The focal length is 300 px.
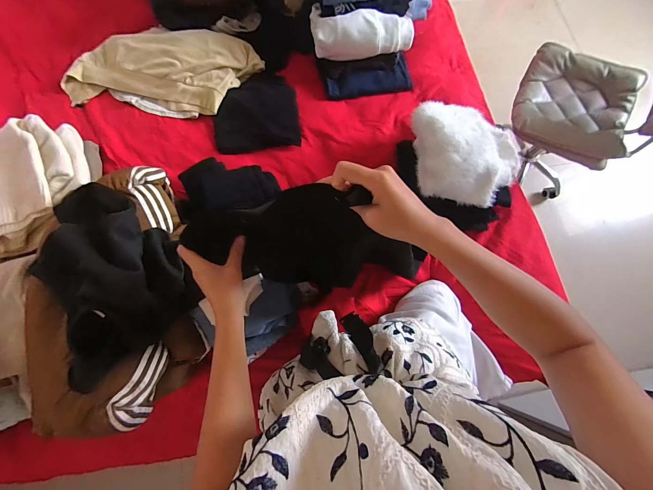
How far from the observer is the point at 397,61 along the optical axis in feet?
3.26

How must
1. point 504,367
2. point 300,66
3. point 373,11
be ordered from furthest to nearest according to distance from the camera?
point 300,66, point 373,11, point 504,367

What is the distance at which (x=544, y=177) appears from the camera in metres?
1.44

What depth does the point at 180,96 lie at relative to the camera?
0.91 metres

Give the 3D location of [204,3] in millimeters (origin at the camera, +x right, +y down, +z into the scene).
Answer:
(-341, -672, 832)

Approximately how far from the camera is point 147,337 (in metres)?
0.56

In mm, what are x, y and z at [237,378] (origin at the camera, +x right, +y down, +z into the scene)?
(-109, 164, 365)

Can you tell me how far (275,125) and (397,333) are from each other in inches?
28.10

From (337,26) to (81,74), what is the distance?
789mm

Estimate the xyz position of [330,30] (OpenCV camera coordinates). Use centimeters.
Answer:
(1.0, -61.6, 85.6)

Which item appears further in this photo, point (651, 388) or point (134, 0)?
point (651, 388)

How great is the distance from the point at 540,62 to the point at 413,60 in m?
0.57

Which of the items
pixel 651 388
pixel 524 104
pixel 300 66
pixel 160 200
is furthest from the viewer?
pixel 651 388

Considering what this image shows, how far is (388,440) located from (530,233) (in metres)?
0.88

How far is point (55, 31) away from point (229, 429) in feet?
4.33

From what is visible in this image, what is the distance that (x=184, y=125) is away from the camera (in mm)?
908

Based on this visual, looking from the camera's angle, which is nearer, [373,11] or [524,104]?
[373,11]

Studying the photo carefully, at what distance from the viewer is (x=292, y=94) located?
90.4 cm

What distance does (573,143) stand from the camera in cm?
109.4

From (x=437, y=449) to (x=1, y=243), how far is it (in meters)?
0.98

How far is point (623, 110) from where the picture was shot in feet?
3.65

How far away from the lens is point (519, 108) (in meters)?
1.10

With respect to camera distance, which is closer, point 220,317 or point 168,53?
point 220,317
